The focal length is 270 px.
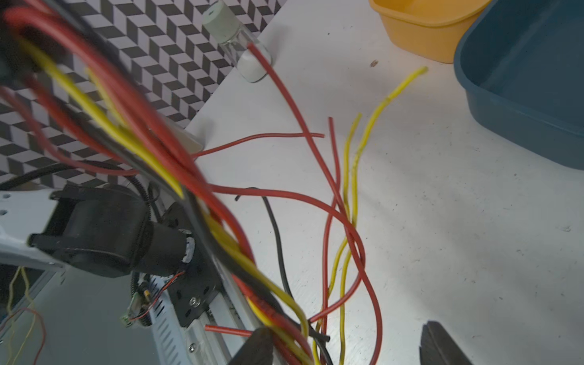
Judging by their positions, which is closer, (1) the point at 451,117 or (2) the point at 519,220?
(2) the point at 519,220

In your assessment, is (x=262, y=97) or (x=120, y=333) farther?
(x=262, y=97)

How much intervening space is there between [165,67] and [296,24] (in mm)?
291

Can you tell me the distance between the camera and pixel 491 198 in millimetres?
228

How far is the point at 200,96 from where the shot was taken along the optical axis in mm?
647

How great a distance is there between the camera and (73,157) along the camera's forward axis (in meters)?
0.591

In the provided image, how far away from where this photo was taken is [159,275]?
396 mm

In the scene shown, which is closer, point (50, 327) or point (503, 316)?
point (503, 316)

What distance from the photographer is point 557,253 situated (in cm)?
18.3

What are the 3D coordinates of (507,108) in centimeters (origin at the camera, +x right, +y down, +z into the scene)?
(17.4, -5.6, 19.4)

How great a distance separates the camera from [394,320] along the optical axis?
235 millimetres

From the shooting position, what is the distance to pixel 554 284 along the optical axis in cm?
17.7

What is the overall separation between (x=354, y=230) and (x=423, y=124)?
14.6 cm

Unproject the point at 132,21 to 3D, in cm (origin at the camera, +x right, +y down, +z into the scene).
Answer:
(-29.1, -28.0, 54.1)

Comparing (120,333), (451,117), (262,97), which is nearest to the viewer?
(451,117)

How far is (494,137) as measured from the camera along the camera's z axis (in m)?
0.248

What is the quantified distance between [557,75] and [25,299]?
92.5 centimetres

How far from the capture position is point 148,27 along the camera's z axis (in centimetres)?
55.6

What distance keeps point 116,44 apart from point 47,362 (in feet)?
1.739

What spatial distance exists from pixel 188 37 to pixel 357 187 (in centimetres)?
49.4

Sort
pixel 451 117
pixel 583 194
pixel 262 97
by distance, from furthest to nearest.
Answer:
pixel 262 97 > pixel 451 117 > pixel 583 194

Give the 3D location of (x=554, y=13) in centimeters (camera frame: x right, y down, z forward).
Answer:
(28.2, -17.2, 25.2)

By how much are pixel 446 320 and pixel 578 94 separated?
230 mm
